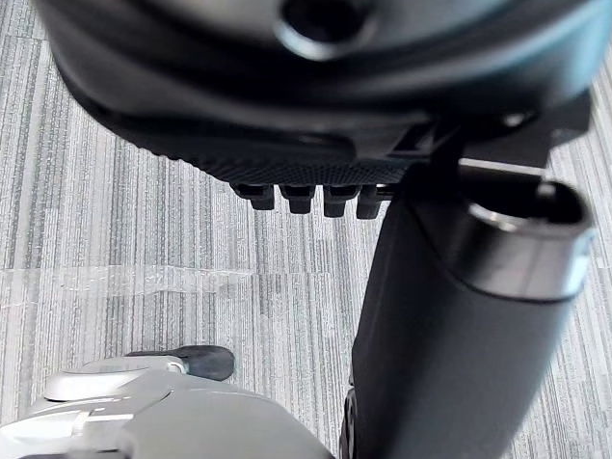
Prompt: depth of point 226,238
Use m. Format: JSON
Response: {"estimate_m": 0.63}

Prompt: Does point 89,174 lie beyond 0.26 m of the camera? Format: JSON
Response: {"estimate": true}

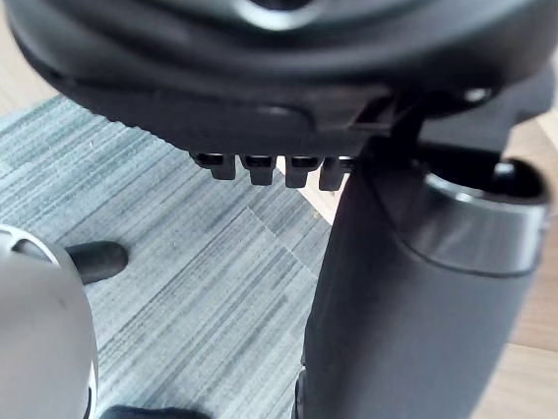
Prompt: depth of point 476,112
Use m. Format: JSON
Response: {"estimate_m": 0.04}

Prompt: Does point 184,314 lie beyond 1 m of the camera? Format: JSON
Response: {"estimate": false}

